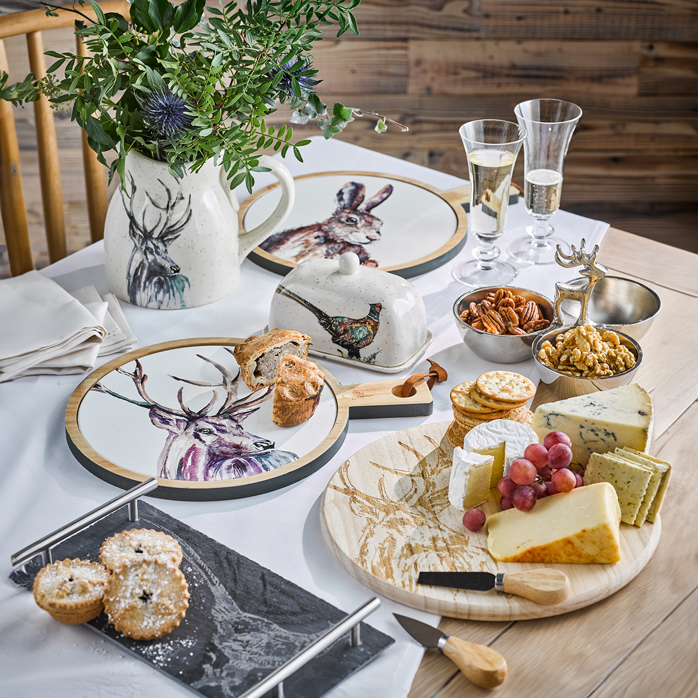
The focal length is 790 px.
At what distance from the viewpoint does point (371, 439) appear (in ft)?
3.65

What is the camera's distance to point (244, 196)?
1779mm

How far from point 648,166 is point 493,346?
262cm

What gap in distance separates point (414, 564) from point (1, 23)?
1.35 m

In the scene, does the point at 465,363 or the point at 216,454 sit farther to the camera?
the point at 465,363

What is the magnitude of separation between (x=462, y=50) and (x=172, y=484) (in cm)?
272

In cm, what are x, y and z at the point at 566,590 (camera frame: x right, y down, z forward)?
(23, 25, 83)

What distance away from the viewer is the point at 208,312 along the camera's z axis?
4.53 feet

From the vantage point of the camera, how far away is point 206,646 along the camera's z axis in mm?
788

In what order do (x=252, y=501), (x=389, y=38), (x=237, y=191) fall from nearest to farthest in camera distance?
(x=252, y=501)
(x=237, y=191)
(x=389, y=38)

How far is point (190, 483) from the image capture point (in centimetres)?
99

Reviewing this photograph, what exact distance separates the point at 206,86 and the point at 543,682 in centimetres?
88

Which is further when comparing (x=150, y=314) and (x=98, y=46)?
(x=150, y=314)

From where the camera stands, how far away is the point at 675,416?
117 centimetres

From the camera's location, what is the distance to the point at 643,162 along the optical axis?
11.4 feet

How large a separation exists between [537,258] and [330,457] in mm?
720

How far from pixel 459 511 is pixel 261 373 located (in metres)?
0.38

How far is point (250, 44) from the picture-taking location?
1.13 metres

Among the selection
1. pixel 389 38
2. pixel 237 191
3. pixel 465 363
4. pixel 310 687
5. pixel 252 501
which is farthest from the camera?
pixel 389 38

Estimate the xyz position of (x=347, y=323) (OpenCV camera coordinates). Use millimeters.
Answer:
(-2, -40, 1217)

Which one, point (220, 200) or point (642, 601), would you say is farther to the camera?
point (220, 200)

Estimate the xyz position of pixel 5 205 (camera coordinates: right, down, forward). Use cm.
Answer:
(-73, -31, 167)

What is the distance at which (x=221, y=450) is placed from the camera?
1.05 meters
